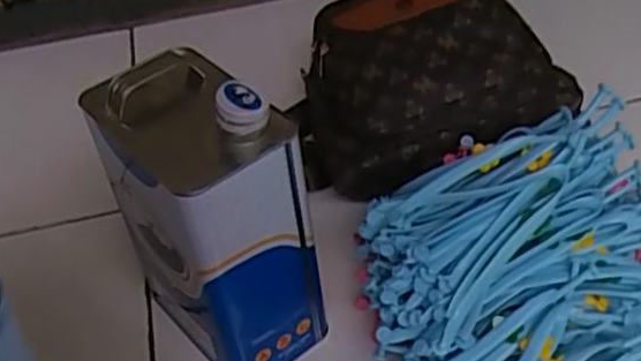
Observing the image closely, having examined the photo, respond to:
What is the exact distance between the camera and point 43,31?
3.429 feet

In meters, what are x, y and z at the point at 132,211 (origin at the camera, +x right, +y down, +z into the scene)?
(-0.153, 0.025, 0.618)

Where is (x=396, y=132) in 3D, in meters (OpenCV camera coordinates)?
(0.072, -0.046, 0.716)

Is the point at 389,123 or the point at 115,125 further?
the point at 389,123

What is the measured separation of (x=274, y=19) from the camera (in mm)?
1074

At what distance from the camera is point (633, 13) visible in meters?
1.085

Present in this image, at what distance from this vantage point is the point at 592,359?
0.535 metres

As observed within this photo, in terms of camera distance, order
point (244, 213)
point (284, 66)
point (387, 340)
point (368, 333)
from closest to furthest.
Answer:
1. point (244, 213)
2. point (387, 340)
3. point (368, 333)
4. point (284, 66)

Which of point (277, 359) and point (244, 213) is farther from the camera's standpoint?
point (277, 359)

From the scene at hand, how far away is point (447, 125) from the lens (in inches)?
28.17

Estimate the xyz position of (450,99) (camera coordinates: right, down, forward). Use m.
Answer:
(0.123, -0.076, 0.715)

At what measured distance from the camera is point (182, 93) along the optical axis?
0.595 meters

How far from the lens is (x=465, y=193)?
59.3 centimetres

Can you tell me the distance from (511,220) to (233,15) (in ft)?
2.060

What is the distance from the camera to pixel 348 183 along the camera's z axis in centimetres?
75.7

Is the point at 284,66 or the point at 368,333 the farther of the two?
the point at 284,66

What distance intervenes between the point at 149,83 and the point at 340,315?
271 mm

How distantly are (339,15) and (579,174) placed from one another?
0.351 m

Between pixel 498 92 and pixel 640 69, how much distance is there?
520 mm

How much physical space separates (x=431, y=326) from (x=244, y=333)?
0.150 m

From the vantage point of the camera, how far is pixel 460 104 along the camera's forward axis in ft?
2.336

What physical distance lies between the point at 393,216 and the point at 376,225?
0.059 ft

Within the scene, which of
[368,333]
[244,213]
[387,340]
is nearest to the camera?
[244,213]
